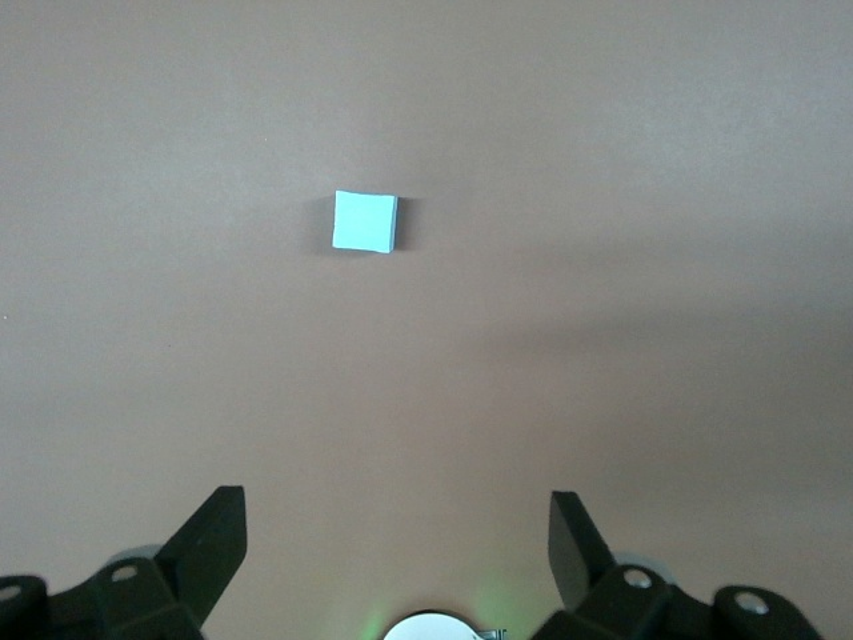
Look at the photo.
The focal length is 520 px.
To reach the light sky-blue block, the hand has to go left.
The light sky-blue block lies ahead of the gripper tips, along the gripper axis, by 38.2 cm.
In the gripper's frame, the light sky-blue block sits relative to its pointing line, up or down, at 13.9 cm up.
